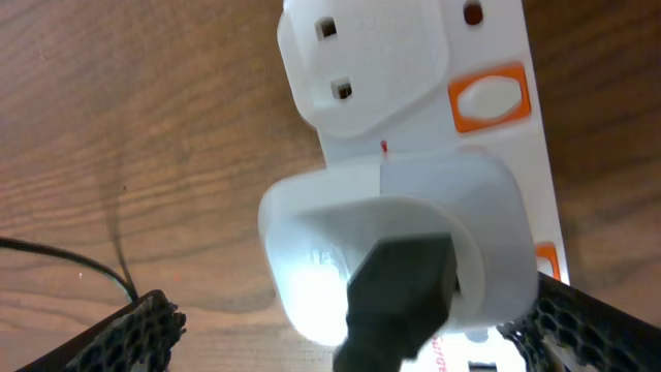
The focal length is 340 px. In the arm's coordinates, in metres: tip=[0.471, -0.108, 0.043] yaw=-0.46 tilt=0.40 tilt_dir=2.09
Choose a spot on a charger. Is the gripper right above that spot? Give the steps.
Charger: pixel (398, 301)
Going straight down, the gripper lands at: (326, 307)
Offset right in the picture: about 0.023 m
Offset up in the picture: about 0.027 m
Picture right, in the arm's axes = (cos(yaw), sin(yaw)) = (cos(-0.46), sin(-0.46)) = (0.896, -0.444)
Picture up, in the arm's axes = (-sin(yaw), cos(yaw)) = (0.444, 0.896)
Move = offset right * picture right + offset up * picture up = 0.023 * (0.896, -0.444) + 0.027 * (0.444, 0.896) = (0.033, 0.014) m
New position = tip + move = (0.471, -0.108) + (0.033, 0.014) = (0.504, -0.094) m
Distance to move = sqrt(0.033^2 + 0.014^2) = 0.036 m
Lined up (within 0.02 m)? 0.036 >= 0.02, so no
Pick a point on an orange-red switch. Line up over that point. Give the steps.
Orange-red switch: pixel (491, 99)
Going straight down, the gripper lands at: (326, 307)
Offset right in the picture: about 0.038 m
Offset up in the picture: about 0.058 m
Picture right, in the arm's axes = (cos(yaw), sin(yaw)) = (cos(-0.46), sin(-0.46)) = (0.896, -0.444)
Picture up, in the arm's axes = (-sin(yaw), cos(yaw)) = (0.444, 0.896)
Move = offset right * picture right + offset up * picture up = 0.038 * (0.896, -0.444) + 0.058 * (0.444, 0.896) = (0.060, 0.035) m
New position = tip + move = (0.471, -0.108) + (0.060, 0.035) = (0.531, -0.073) m
Distance to move = sqrt(0.060^2 + 0.035^2) = 0.069 m
Lined up before the move (within 0.02 m)? 0.069 >= 0.02, so no
